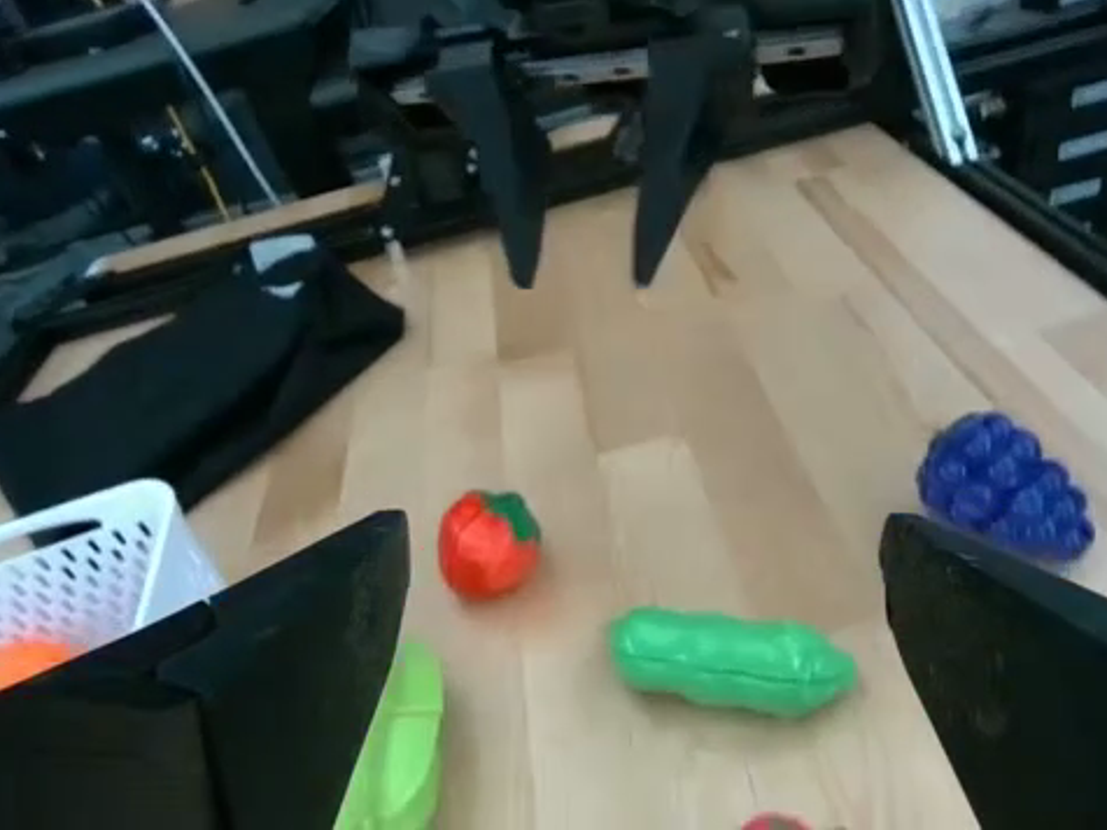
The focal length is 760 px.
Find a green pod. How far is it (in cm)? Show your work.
Position in the image: (756, 665)
Endpoints: (609, 644), (854, 679)
Size in the image = √((854 - 609)² + (679 - 644)²) = 247 px
True size ≈ 8.6 cm
Depth = focal length · true size / size in the image = 760 · 8.6 / 247 = 26.5 cm
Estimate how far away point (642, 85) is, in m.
0.280
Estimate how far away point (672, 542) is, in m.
0.339
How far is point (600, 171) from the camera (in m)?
0.621
